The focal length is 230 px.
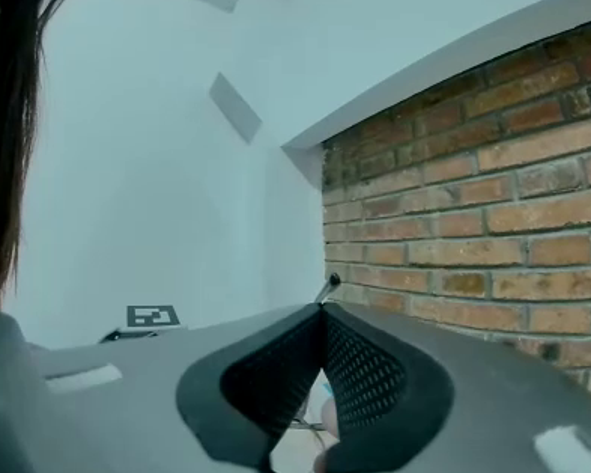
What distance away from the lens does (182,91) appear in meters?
0.629

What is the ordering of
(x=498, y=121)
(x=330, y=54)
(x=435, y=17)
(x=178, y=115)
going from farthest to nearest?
(x=178, y=115) → (x=330, y=54) → (x=498, y=121) → (x=435, y=17)

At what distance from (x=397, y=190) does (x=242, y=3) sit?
1.007 metres

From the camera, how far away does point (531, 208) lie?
261mm

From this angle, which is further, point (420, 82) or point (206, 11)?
point (206, 11)

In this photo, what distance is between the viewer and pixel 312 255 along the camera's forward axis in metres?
0.738

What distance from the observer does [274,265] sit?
0.698m

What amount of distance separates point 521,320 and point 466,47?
0.484 metres

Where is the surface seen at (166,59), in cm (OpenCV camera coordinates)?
(-47.9, -58.6, 60.1)

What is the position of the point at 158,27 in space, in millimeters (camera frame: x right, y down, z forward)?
(-554, -740, 579)

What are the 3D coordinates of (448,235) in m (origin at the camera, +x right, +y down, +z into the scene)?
(0.307, 0.008, 0.398)

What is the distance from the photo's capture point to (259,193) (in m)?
0.685

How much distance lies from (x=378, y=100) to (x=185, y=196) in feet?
1.910

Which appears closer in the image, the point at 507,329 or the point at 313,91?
the point at 507,329

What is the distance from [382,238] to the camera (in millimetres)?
541

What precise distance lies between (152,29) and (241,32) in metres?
0.347

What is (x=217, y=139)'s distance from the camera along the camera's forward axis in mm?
670

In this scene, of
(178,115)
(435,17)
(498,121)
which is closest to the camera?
(435,17)

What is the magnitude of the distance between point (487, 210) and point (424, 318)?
0.264 m

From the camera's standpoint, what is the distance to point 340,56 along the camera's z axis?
1.386 feet

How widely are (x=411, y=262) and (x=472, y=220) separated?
0.166 m

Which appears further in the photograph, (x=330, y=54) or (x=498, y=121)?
(x=330, y=54)

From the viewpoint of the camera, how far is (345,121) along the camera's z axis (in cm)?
52.0
